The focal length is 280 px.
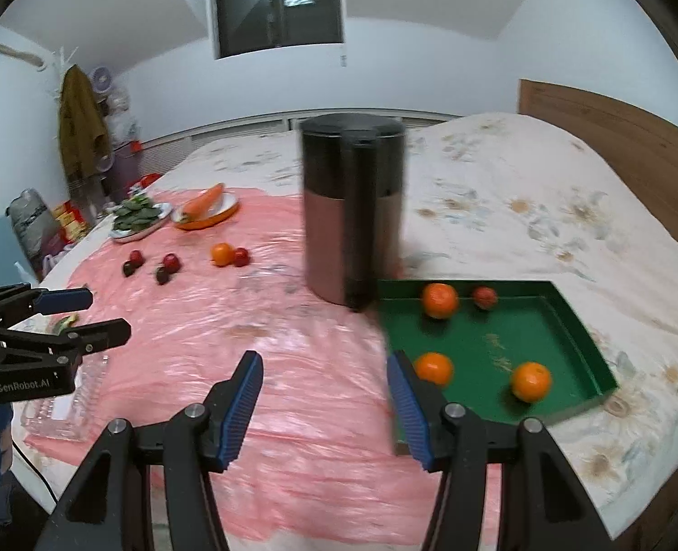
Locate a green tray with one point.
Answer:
(573, 324)

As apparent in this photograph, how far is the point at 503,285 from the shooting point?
363 mm

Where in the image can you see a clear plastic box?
(65, 401)

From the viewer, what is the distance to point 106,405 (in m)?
0.22

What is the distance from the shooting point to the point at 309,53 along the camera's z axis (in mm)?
1466

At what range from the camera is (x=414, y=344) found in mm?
309

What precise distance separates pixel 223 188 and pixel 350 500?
2.351 feet

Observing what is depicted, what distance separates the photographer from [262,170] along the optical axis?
83.6cm

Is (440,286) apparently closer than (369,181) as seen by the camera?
No

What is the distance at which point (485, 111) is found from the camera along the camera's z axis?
65.38 inches

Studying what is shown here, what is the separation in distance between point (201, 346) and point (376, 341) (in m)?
0.21

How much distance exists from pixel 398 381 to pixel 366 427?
153 mm

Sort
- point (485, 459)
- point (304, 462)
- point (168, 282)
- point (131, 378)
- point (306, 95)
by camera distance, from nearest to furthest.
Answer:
point (485, 459), point (304, 462), point (131, 378), point (168, 282), point (306, 95)

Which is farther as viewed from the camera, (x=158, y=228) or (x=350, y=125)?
(x=158, y=228)

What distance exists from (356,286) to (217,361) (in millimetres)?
193

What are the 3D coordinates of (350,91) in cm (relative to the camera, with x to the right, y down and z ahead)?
(9.6, -128.8, 165.1)

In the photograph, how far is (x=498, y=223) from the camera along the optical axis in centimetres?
53.8

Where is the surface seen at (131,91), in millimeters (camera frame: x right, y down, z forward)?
(-1647, -1524, 1414)

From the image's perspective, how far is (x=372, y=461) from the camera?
19.3 centimetres
